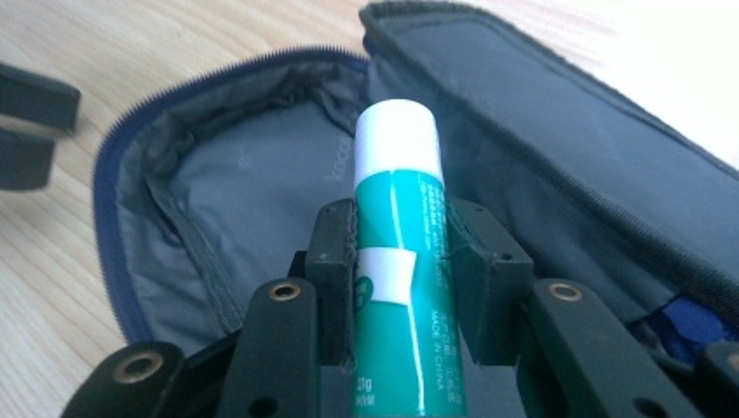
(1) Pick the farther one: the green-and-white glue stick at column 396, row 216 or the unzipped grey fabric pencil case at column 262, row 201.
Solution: The unzipped grey fabric pencil case
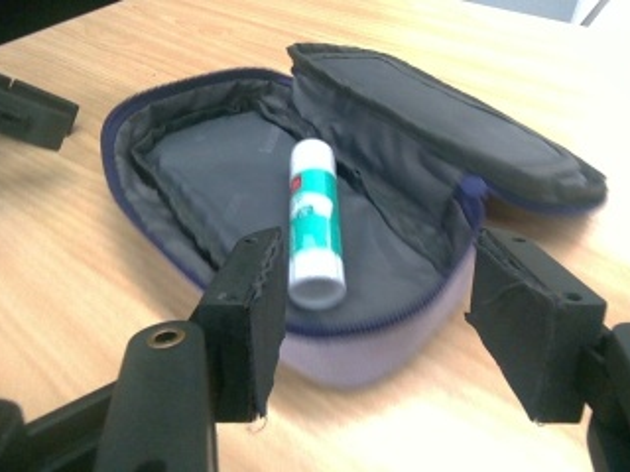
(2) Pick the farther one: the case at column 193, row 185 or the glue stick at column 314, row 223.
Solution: The case
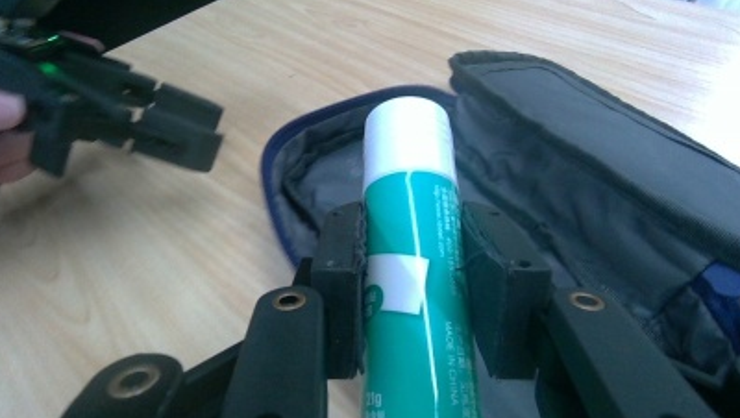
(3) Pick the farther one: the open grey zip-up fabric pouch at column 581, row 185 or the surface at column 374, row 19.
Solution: The surface at column 374, row 19
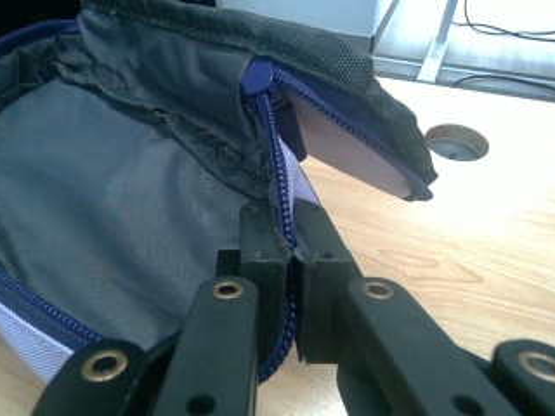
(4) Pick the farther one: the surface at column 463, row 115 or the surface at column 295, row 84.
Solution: The surface at column 463, row 115
